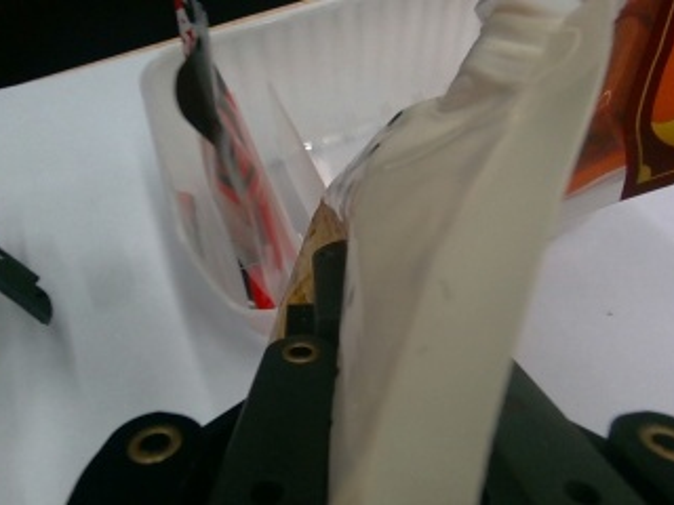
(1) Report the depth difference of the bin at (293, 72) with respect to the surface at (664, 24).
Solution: 12.9 centimetres.
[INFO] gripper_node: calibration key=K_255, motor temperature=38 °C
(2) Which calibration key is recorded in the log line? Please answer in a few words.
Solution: K_255
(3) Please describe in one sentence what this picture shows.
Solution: A dark gripper holds a pale, glossy package in front of a translucent plastic container with other packaged items in it, on a white surface.
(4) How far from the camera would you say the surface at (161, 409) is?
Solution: 22.5 centimetres.
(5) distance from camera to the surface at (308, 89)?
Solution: 28.1 centimetres.
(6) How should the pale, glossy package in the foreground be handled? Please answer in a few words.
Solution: Gently, without crushing or tearing it.
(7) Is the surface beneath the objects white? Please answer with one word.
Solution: Yes
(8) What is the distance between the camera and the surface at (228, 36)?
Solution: 23.7 centimetres.
